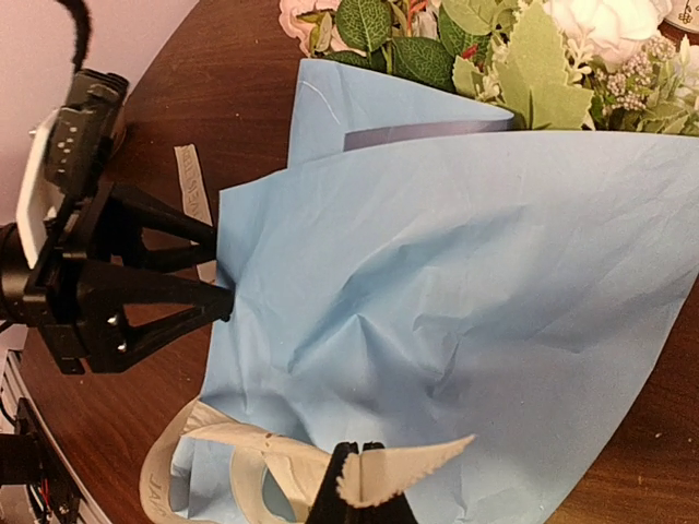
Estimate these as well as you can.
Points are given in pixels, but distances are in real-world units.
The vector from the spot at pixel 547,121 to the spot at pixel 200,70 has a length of 16 inches.
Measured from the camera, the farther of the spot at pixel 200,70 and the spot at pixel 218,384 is the spot at pixel 200,70.
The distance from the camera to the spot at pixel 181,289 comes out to 6 inches.
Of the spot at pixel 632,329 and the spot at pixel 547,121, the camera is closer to the spot at pixel 547,121.
